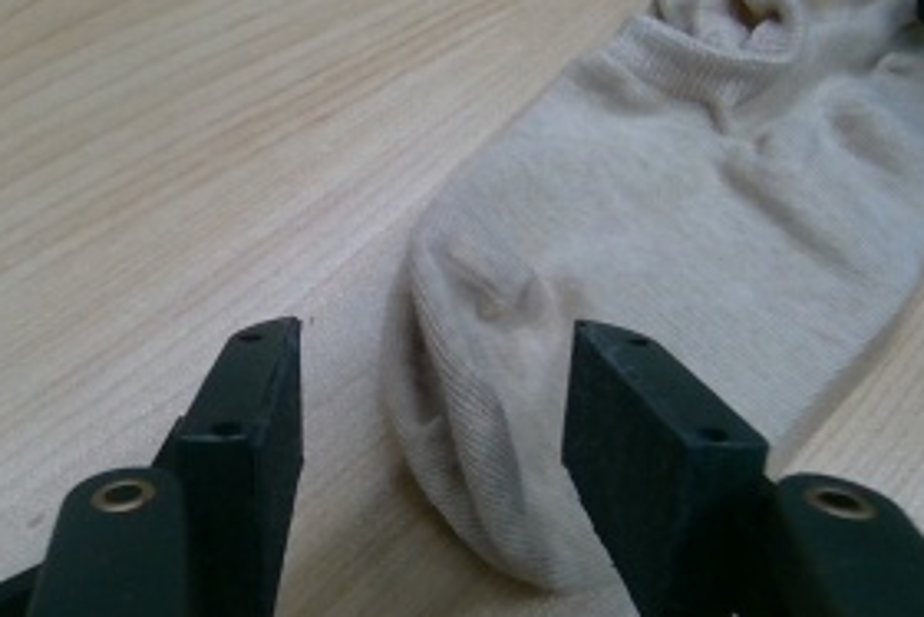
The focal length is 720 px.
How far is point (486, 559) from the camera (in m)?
0.118
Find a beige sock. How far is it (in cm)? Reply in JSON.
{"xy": [704, 202], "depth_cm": 16.0}
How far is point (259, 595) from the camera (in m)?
0.075
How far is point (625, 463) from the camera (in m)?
0.082
